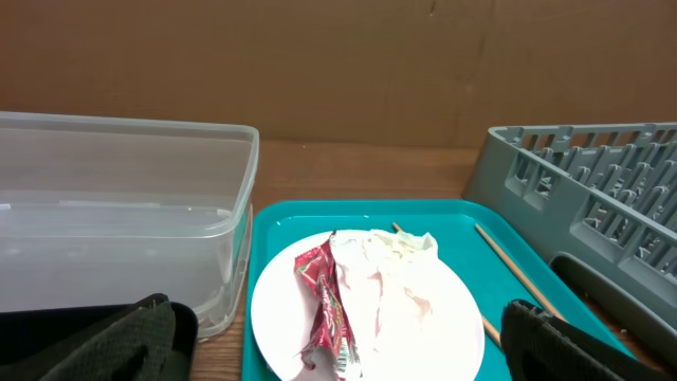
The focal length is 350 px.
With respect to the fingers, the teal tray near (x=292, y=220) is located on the left.
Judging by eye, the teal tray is 0.401 metres from the camera.
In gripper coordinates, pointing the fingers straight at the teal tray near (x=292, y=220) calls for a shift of 0.055 metres left and 0.134 metres down.
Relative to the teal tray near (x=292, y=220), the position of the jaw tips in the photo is lower.
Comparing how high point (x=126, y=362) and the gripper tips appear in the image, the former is lower.
